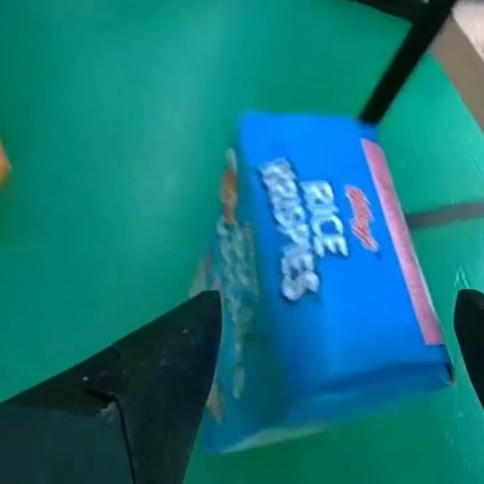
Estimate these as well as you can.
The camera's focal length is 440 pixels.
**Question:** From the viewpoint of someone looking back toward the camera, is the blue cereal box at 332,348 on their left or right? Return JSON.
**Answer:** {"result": "left"}

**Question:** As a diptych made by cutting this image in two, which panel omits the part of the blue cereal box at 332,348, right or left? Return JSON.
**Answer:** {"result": "left"}

